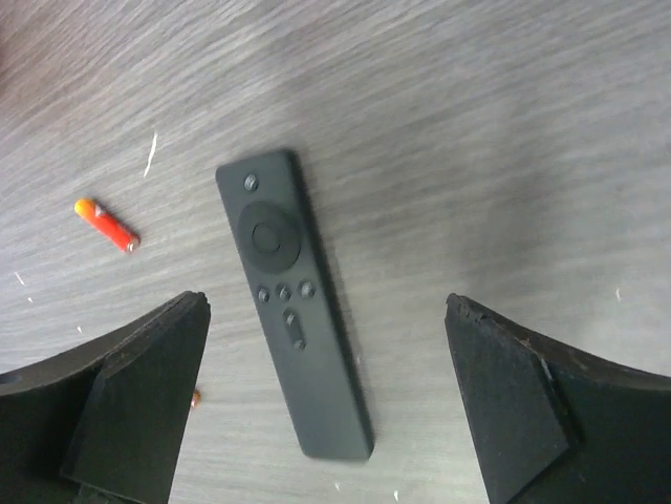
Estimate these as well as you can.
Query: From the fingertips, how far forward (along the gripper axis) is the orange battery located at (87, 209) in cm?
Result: roughly 9.1 cm
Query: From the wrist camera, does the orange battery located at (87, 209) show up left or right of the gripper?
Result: left
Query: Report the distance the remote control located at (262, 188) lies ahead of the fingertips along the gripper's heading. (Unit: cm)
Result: roughly 5.4 cm
